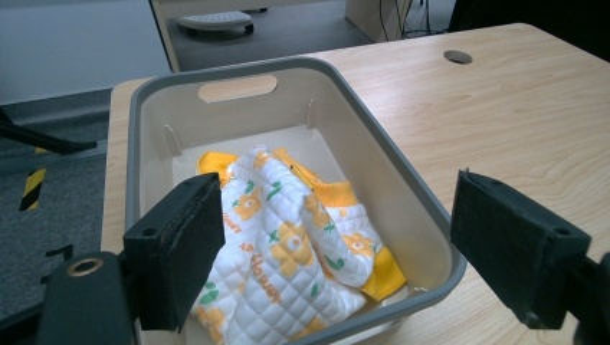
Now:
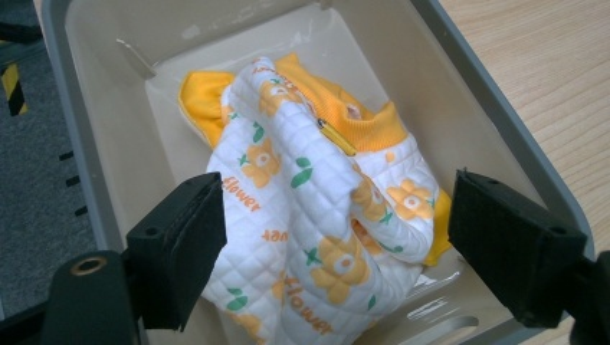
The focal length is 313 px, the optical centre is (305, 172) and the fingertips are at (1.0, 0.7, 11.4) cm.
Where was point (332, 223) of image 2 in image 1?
[290, 213]
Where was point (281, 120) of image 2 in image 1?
[267, 167]
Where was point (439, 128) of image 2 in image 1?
[384, 204]
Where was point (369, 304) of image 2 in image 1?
[312, 290]
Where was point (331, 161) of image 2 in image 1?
[294, 182]
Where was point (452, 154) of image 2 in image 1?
[393, 223]
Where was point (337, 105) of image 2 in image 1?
[309, 176]
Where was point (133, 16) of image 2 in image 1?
[180, 112]
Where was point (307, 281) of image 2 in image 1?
[267, 254]
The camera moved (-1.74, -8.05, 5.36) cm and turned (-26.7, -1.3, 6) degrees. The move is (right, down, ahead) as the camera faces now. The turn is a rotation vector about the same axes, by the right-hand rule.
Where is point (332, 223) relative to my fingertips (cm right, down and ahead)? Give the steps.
Same point in image 1: (290, 213)
Lens distortion: small
Without the rotation = (290, 213) rotated by (26.7, 1.3, -6) degrees = (293, 64)
Shift in y = 64 - 223 = -159 px
Pixels from centre = 64 - 172 = -108 px
Depth = (focal length · move down - pixels from centre · move ahead) / shift = (313 · (-8.05) - (-108) · 5.36) / (-159) = (-2519.65 - (-578.88)) / (-159) = -1940.77 / (-159) = 12.2 cm
Right of the camera = (x - centre x) · depth / focal length = (332 - 305) · 12.2 / 313 = 1.1 cm
Down from the camera = (y - centre y) · depth / focal length = (223 - 172) · 12.2 / 313 = 2.0 cm
Offset = (right, down, depth) - fingertips = (1.1, 2.0, 12.2) - (1.0, 0.7, 11.4) = (0.1, 1.3, 0.8) cm
If I closed now, would that point be between the fingertips? maybe
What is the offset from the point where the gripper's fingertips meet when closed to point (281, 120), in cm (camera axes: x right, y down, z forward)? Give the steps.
Same point in image 1: (267, 167)
Lens distortion: small
Without the rotation = (267, 167) rotated by (26.7, 1.3, -6) degrees = (261, 13)
Shift in y = 13 - 120 = -107 px
Pixels from centre = 13 - 172 = -159 px
Depth = (focal length · move down - pixels from centre · move ahead) / shift = (313 · (-8.05) - (-159) · 5.36) / (-107) = (-2519.65 - (-852.24)) / (-107) = -1667.41 / (-107) = 15.6 cm
Right of the camera = (x - centre x) · depth / focal length = (281 - 305) · 15.6 / 313 = -1.2 cm
Down from the camera = (y - centre y) · depth / focal length = (120 - 172) · 15.6 / 313 = -2.6 cm
Offset = (right, down, depth) - fingertips = (-1.2, -2.6, 15.6) - (1.0, 0.7, 11.4) = (-2.2, -3.3, 4.2) cm
If I closed now, would that point be between the fingertips? no
